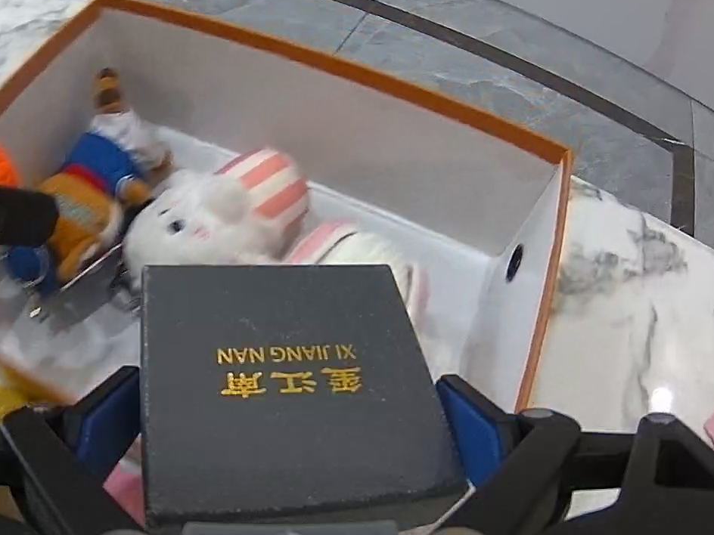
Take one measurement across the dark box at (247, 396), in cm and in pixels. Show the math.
Real span ~ 6.3 cm
Edges: (142, 397), (436, 396)
Span in the image = sqrt((436 - 142)**2 + (397 - 396)**2) = 294 px
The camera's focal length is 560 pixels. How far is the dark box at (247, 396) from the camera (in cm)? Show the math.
Distance = focal length * real span / span in the image = 560 * 6.3 / 294 = 12.0 cm
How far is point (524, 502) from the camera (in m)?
0.07
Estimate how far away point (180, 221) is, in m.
0.30
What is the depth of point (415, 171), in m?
0.34
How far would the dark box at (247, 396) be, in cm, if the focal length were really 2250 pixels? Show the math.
Distance = focal length * real span / span in the image = 2250 * 6.3 / 294 = 48.2 cm
